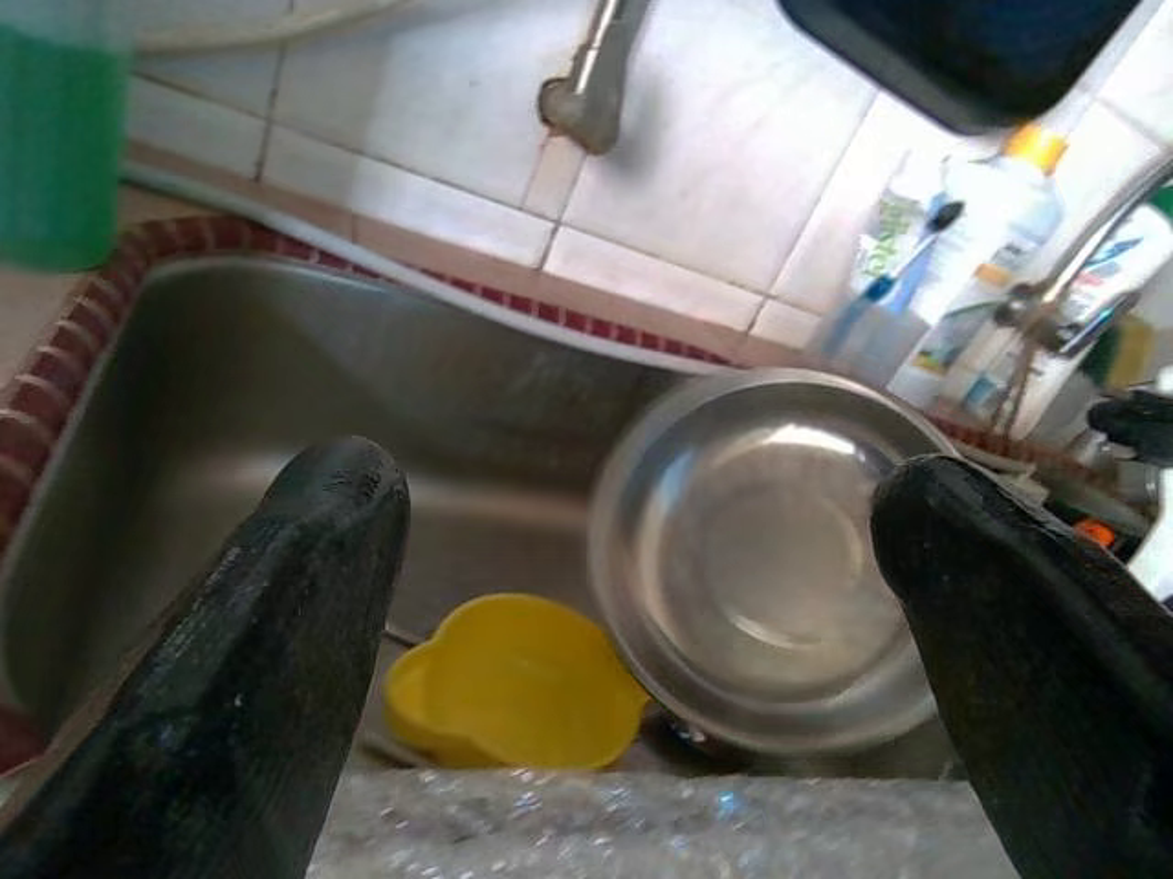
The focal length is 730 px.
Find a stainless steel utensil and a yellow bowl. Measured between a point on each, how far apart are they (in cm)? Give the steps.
Stainless steel utensil: at (796, 449), depth ≈ 32.8 cm
Yellow bowl: at (519, 682), depth ≈ 35.5 cm
Difference across the image ≈ 17.1 cm
Depth difference = 35.5 - 32.8 = 2.7 cm
Distance = √(difference across the image² + depth difference²) = √(17.1² + 2.7²) = 17.3 cm
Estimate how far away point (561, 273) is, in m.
0.53
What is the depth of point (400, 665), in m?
0.33
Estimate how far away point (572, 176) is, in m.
0.50
